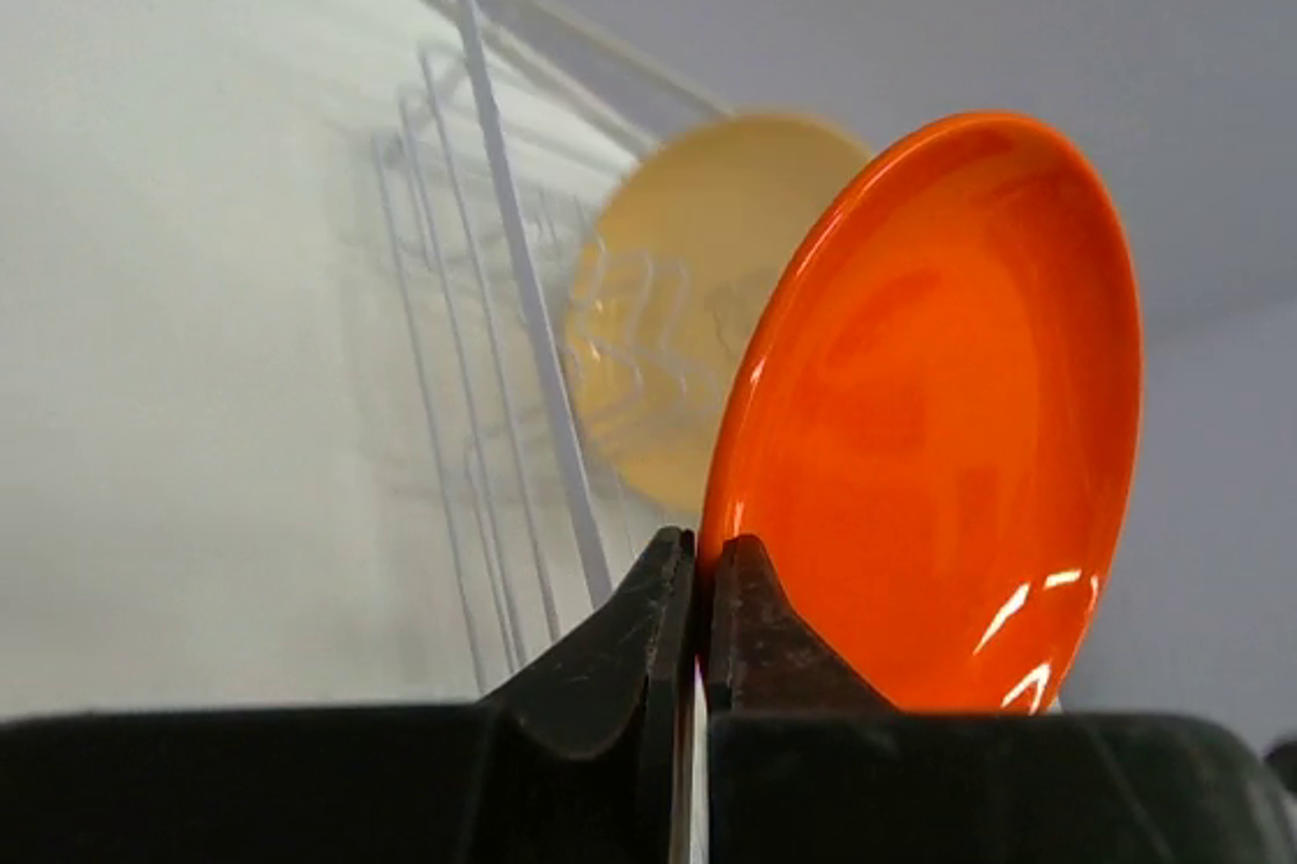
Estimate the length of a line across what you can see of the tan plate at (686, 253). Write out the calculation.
Actual span ≈ 18.8 cm
Edge pixels: (602, 458), (769, 114)
Apparent span = √((769 - 602)² + (458 - 114)²) = 382 px
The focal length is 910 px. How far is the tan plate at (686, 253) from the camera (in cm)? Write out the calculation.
Distance from the camera = focal length · actual span / apparent span = 910 · 18.8 / 382 = 44.8 cm
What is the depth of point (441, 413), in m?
0.41
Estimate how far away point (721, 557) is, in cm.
12.7
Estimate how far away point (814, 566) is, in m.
0.19
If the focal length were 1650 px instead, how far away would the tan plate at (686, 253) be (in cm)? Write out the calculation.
Distance from the camera = focal length · actual span / apparent span = 1650 · 18.8 / 382 = 81.2 cm
